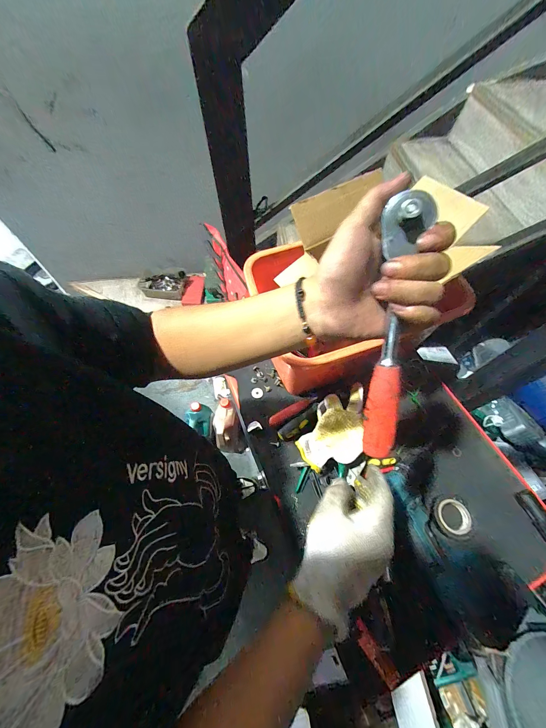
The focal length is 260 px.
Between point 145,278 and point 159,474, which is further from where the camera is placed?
point 145,278

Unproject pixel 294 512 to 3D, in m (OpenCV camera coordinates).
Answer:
(0.042, 0.283, 0.505)

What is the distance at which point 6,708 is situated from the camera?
0.125 metres

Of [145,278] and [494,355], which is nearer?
[494,355]

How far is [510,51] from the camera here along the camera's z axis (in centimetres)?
95.5

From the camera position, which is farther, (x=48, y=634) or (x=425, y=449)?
(x=425, y=449)

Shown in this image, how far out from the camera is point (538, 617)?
1072 mm

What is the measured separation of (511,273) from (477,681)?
1.521 metres

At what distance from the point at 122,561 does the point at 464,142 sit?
1.663m

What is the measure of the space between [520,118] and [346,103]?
35.49 inches

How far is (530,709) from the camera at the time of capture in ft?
2.962

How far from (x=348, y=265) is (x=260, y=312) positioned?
9.8 cm

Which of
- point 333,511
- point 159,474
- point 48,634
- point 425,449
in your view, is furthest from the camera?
point 425,449

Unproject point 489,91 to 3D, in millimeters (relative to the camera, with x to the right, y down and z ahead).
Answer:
(845, -1062, 1031)

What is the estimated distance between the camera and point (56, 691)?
0.144 m

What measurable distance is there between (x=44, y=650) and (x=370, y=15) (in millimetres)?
878

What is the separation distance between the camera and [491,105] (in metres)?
1.034

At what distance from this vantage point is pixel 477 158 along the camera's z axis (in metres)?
1.078

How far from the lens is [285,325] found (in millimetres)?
256

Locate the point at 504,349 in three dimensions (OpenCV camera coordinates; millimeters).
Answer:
(1058, -66, 1210)

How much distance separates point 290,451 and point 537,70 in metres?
1.617

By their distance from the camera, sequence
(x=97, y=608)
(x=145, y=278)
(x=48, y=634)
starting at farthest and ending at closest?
1. (x=145, y=278)
2. (x=97, y=608)
3. (x=48, y=634)

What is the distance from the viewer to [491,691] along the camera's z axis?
38.28 inches
